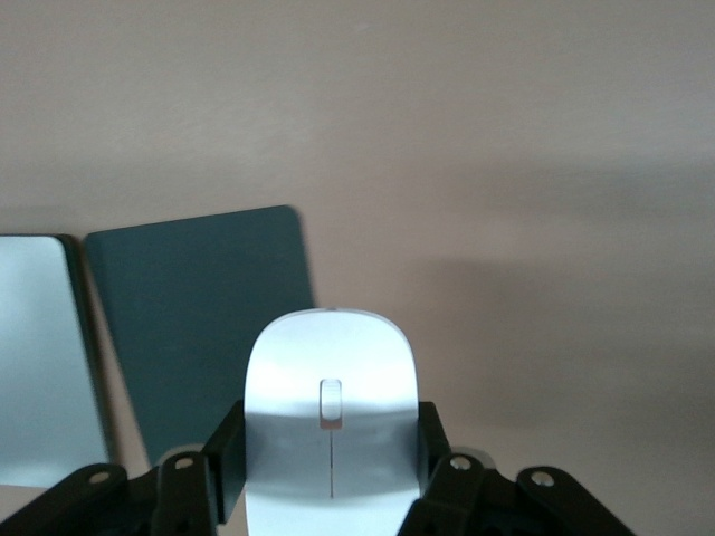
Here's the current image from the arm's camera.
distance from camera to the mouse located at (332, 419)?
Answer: 13.6 cm.
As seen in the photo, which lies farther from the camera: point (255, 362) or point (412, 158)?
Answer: Point (412, 158).
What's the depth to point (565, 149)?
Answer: 25.2 cm.
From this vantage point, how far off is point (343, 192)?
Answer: 27.4 cm.
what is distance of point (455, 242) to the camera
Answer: 27.4 cm.
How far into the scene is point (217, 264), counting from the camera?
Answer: 29.5 cm.
